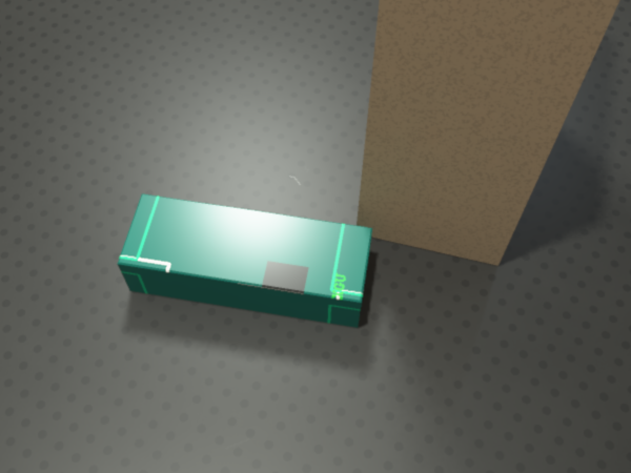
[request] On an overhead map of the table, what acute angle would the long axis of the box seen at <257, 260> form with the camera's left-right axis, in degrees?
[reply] About 10 degrees
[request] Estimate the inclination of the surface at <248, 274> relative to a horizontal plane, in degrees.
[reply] About 0 degrees
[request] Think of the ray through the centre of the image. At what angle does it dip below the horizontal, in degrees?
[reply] About 59 degrees
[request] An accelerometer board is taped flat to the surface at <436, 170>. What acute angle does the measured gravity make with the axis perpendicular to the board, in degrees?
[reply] About 90 degrees
